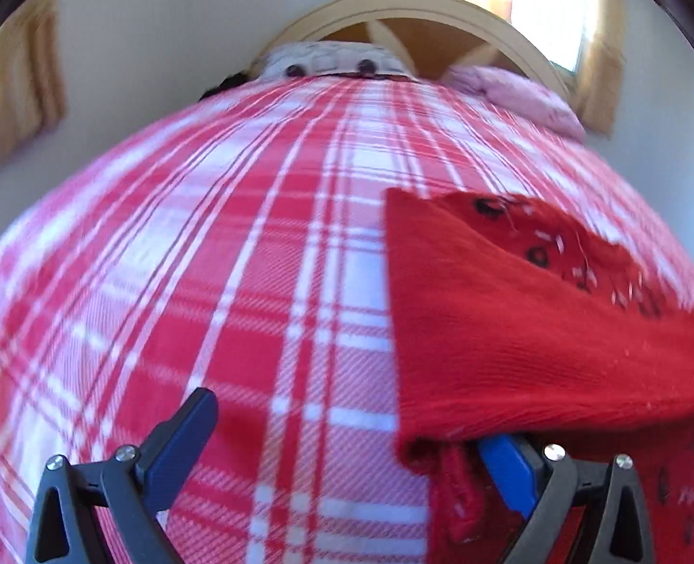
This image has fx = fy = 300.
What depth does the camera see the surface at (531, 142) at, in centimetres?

Somewhere near 52.2 centimetres.

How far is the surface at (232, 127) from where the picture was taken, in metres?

About 0.371 metres.

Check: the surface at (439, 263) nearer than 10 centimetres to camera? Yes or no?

No

